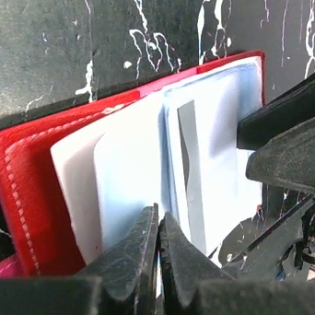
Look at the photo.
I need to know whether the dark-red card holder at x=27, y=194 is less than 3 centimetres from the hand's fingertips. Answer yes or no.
no
